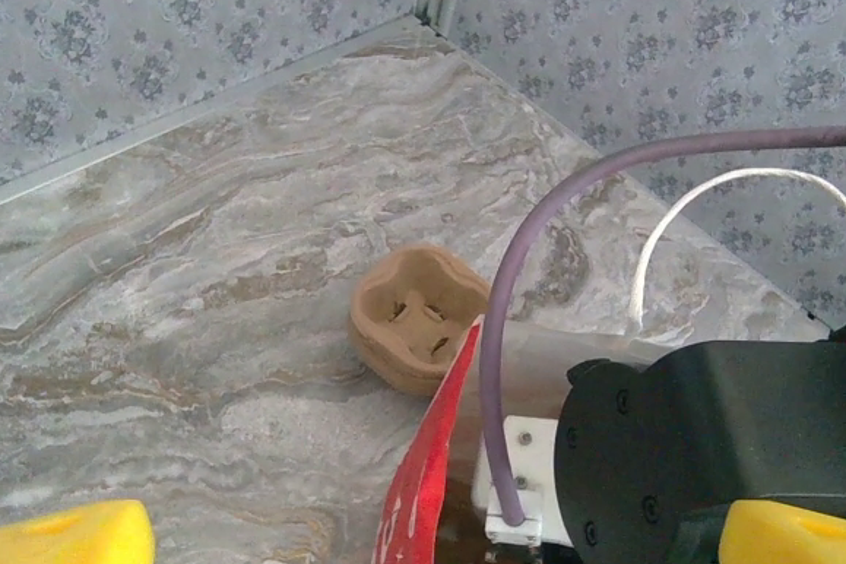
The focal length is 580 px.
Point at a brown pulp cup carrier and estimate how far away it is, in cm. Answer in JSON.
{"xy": [415, 306], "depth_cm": 49.3}
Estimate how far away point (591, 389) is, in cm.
15.6
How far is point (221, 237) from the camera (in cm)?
54.3
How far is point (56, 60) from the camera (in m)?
0.506
